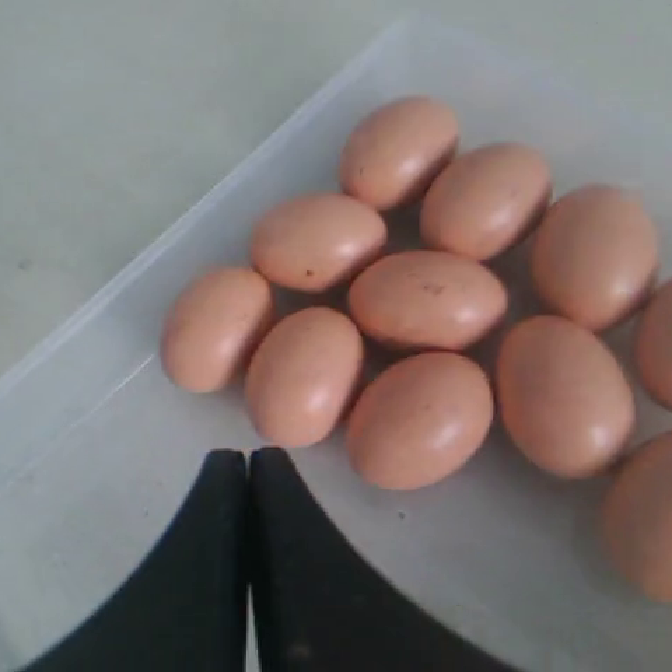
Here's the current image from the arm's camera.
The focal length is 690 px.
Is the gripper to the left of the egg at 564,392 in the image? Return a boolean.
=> true
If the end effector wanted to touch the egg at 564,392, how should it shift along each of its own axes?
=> right 106 mm, down 31 mm, forward 101 mm
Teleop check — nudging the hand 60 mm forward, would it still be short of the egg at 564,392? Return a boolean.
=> true
